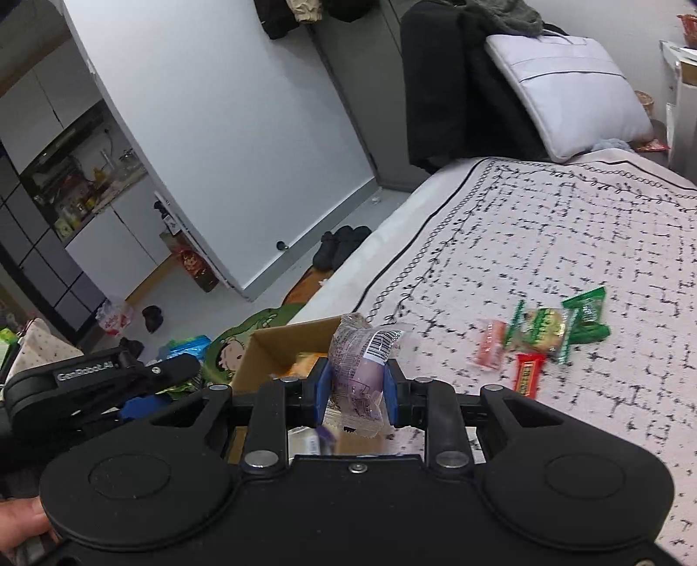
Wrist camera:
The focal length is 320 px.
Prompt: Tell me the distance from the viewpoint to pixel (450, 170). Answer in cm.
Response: 58.2 cm

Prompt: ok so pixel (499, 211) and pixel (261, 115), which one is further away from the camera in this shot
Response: Pixel (261, 115)

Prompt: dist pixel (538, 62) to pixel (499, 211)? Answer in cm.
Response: 32.4 cm

